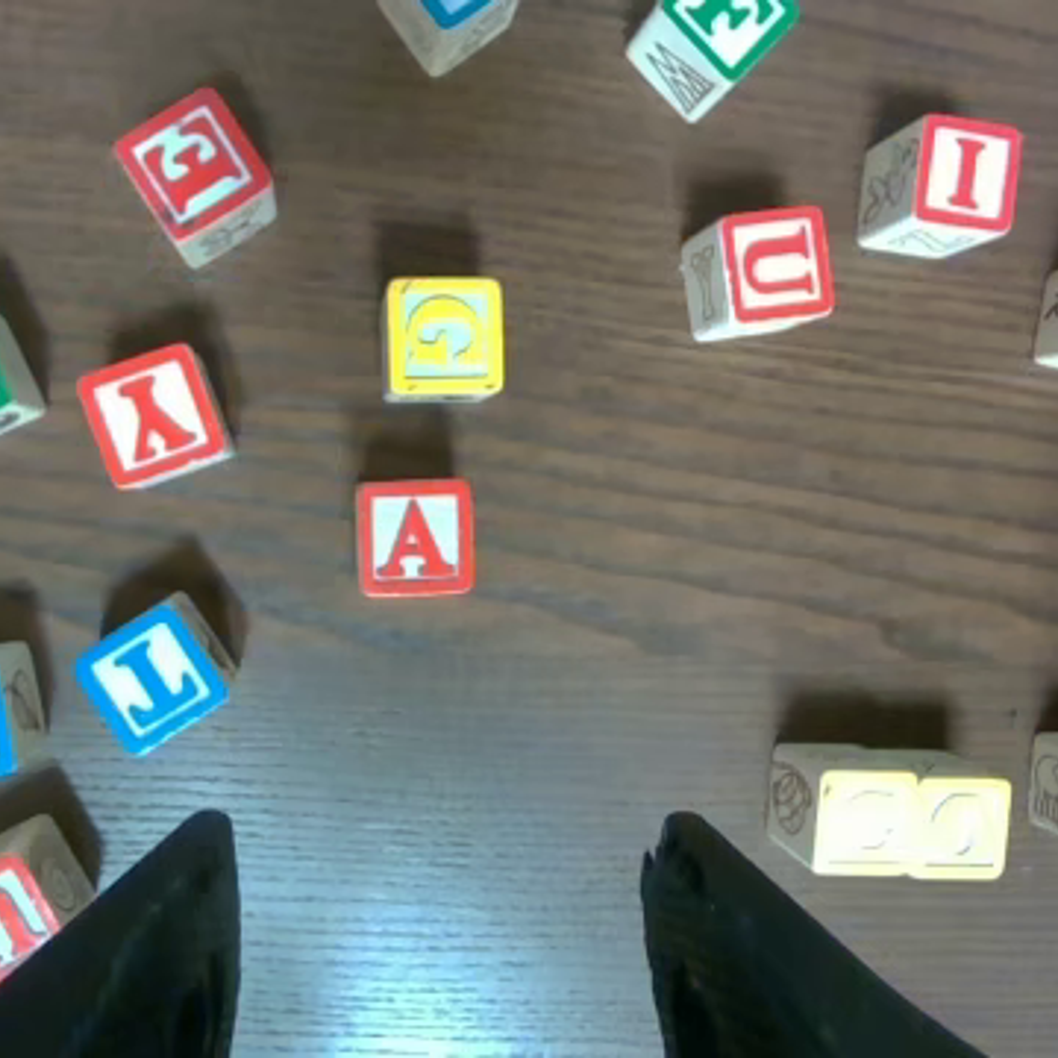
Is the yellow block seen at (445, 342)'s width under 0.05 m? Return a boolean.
true
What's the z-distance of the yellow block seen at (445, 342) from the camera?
approx. 0.251 m
